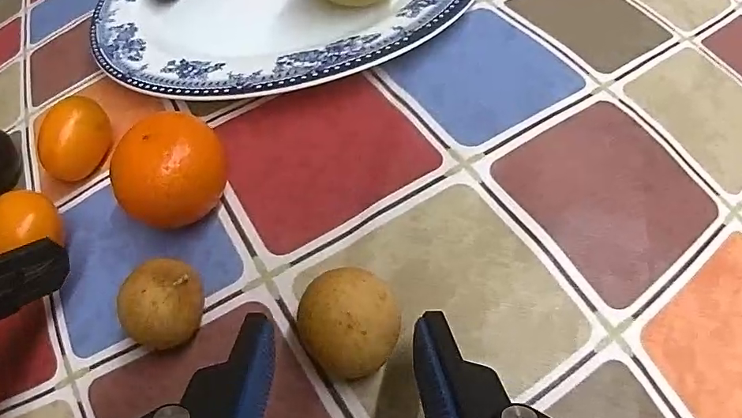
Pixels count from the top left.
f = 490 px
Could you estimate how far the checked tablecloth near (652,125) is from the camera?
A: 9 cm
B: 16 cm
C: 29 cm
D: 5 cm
B: 16 cm
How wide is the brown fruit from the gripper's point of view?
3 cm
